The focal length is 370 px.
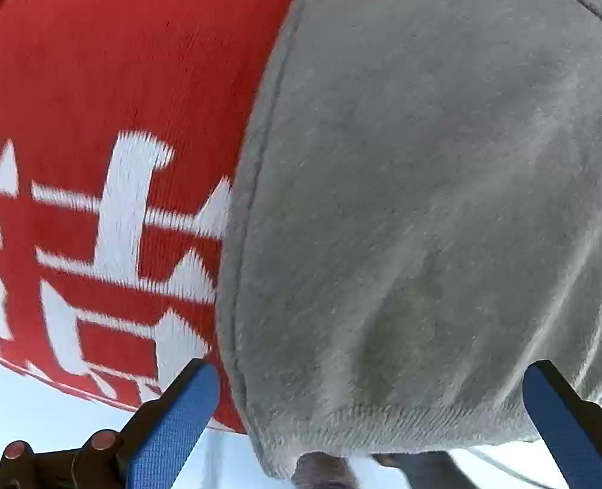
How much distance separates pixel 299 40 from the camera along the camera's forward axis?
109 mm

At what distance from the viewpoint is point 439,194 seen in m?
0.115

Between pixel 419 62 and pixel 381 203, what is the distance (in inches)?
2.26

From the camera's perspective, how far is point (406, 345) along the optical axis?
4.96 inches

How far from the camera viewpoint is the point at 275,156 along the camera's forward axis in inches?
4.28

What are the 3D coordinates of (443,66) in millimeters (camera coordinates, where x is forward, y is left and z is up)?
(119, -51, 68)

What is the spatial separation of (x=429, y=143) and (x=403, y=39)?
4.1 centimetres

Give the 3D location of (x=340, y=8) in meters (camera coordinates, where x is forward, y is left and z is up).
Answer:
(0.112, -0.010, 0.085)

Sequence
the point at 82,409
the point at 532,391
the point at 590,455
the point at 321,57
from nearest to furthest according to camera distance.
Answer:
1. the point at 590,455
2. the point at 532,391
3. the point at 321,57
4. the point at 82,409

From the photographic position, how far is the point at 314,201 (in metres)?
0.112

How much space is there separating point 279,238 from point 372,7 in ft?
0.297

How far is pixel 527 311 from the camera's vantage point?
125mm

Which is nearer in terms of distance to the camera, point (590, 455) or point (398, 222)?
point (590, 455)

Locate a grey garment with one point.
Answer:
(474, 184)

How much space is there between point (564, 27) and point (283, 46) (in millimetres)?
145

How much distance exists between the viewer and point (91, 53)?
0.106 metres

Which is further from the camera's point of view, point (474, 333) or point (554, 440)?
point (474, 333)

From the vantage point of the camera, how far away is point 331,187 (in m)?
0.111
